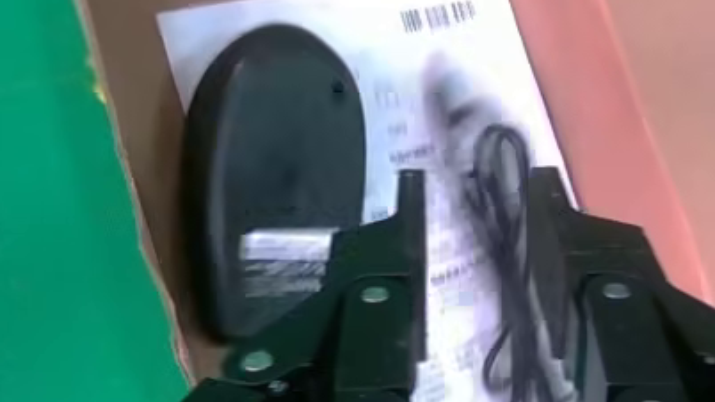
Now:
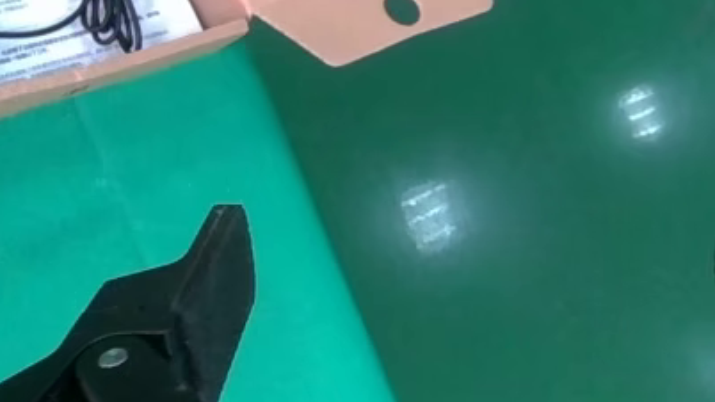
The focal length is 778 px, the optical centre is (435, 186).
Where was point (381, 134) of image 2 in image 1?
out of view
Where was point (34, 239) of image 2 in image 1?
out of view
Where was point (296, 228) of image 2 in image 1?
out of view
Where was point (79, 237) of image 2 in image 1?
out of view
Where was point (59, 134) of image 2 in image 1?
out of view
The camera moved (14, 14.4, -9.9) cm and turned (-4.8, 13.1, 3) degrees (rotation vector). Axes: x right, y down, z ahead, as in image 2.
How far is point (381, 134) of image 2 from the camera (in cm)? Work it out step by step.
Same point in image 1: out of view, so can't triangulate
Depth ≈ 51.5 cm
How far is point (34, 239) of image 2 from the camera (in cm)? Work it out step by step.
Same point in image 1: out of view, so can't triangulate
Depth ≈ 37.3 cm
